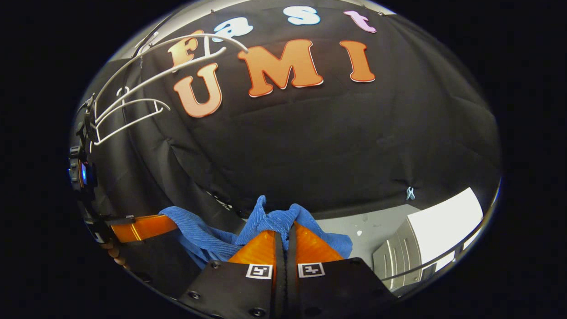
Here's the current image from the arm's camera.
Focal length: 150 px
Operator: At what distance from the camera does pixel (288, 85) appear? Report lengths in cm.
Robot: 62.1 cm.
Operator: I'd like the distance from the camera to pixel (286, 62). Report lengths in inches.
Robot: 22.1 in.
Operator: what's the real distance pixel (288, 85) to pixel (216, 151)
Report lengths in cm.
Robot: 59.7 cm.
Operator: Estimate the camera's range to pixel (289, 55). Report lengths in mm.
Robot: 543 mm.
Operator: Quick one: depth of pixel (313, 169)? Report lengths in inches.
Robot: 33.7 in.
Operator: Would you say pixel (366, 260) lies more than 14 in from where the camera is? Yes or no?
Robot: Yes.
